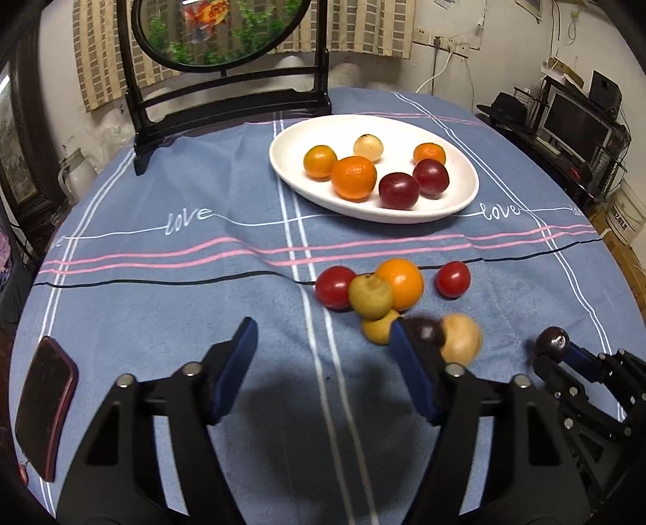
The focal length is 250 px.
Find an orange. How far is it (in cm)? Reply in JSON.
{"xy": [402, 274], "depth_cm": 16.0}
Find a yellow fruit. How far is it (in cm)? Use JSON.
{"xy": [375, 330], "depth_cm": 15.1}
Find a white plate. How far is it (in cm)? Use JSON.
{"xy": [337, 132], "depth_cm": 33.8}
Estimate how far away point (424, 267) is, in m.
0.200
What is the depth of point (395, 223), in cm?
23.2
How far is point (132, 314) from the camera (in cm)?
16.1
